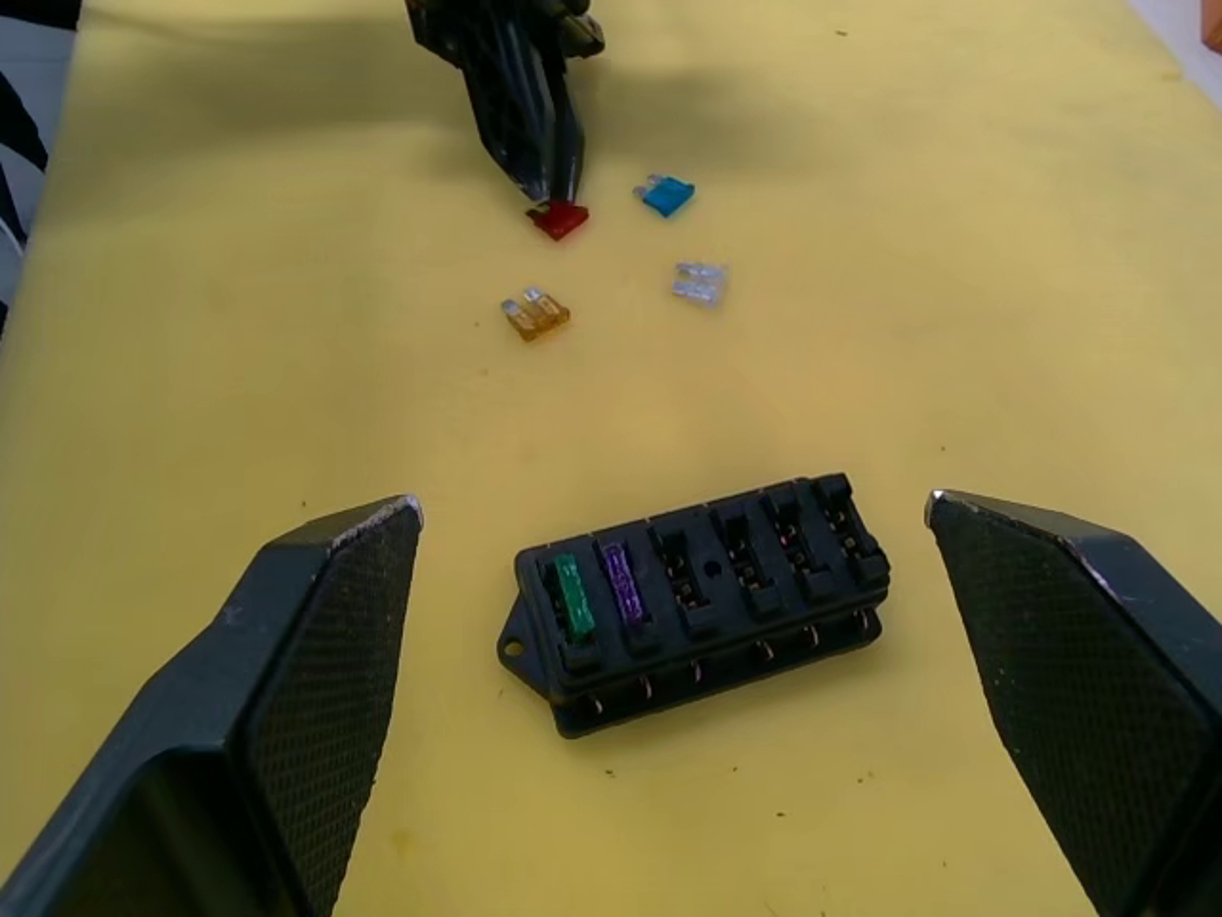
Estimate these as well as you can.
What width must the gripper clear to close on the black fuse box near (646, 616)? A rough figure will do. Approx. 5 cm
What's your best estimate of how long the black fuse box near (646, 616) is? A rough figure will do. Approx. 10 cm
